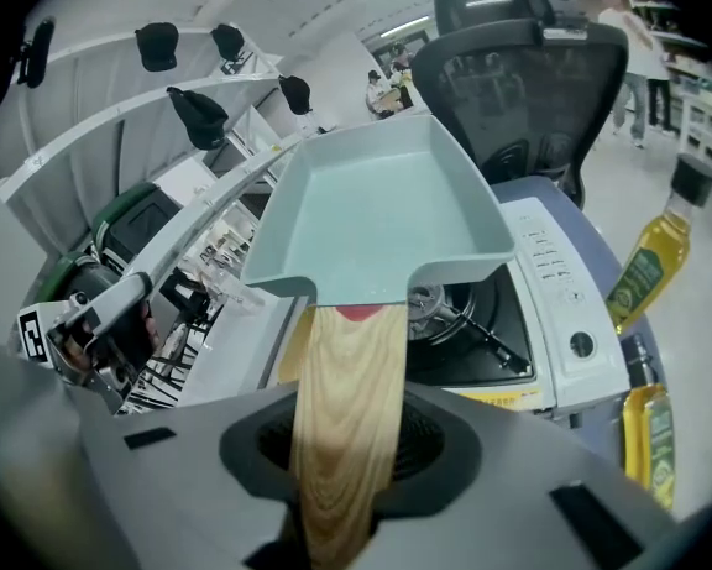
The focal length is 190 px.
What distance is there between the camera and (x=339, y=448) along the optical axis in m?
0.061

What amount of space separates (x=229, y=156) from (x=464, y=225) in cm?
593.7

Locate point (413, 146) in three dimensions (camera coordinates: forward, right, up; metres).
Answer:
(0.177, 0.064, 0.155)

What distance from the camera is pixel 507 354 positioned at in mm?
128

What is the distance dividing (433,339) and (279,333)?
490 mm

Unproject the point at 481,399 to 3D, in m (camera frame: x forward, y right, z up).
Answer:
(0.121, 0.102, -0.094)

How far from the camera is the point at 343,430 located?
6.5 cm

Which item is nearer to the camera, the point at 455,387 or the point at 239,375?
the point at 455,387

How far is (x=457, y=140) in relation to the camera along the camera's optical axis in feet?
1.050

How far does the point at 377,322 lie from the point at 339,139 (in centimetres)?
20.3

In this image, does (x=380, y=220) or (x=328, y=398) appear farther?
(x=380, y=220)

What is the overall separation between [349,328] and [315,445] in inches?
2.12

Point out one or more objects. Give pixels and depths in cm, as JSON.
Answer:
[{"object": "pan", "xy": [381, 210], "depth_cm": 15.4}, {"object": "black burner", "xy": [436, 303], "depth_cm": 19.4}, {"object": "handle", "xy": [349, 396], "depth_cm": 7.0}]

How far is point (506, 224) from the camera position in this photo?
0.102 metres

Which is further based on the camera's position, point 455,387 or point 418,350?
point 418,350

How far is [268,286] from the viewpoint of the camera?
122 millimetres

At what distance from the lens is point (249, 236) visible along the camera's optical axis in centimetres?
320.3

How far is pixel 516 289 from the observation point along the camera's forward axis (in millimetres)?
151
